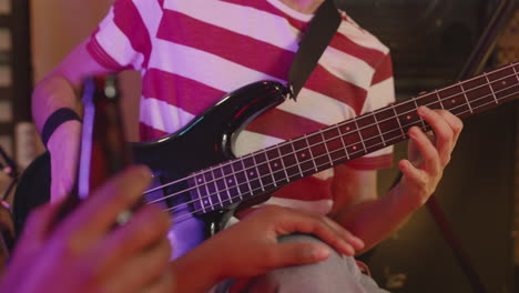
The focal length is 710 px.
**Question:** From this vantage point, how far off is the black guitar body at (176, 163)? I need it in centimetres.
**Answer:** It's 114.2 centimetres away.

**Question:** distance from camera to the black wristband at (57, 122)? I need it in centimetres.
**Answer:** Maybe 116.9 centimetres.

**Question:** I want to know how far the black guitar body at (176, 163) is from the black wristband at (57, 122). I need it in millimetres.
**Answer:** About 213 millimetres apart.

